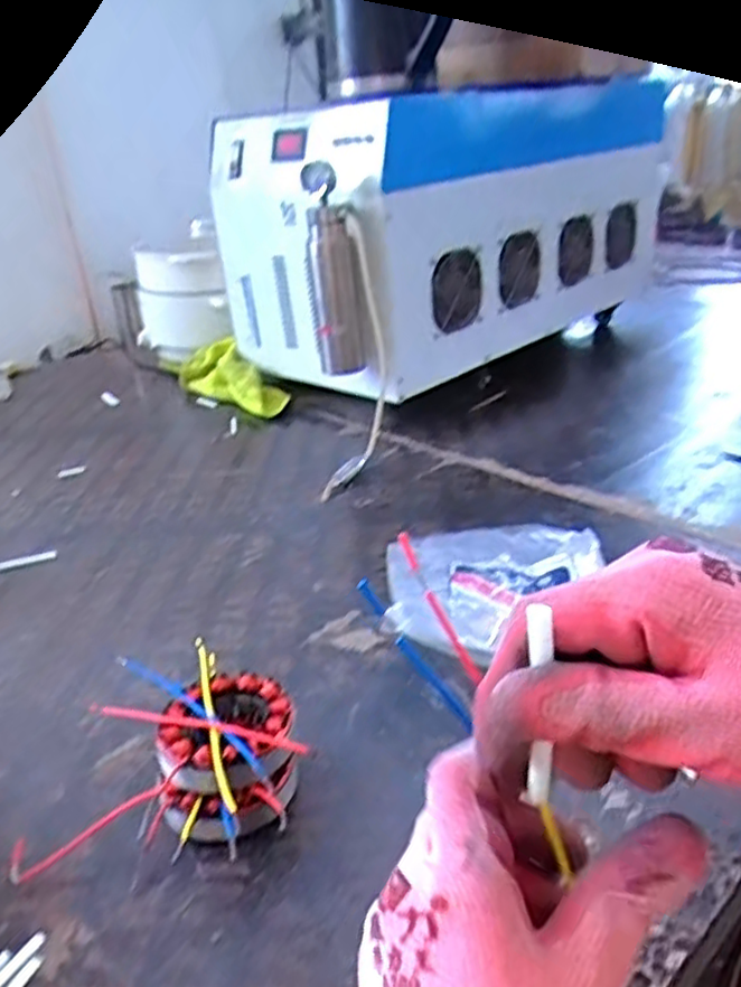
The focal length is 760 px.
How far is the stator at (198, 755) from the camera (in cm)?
48.8
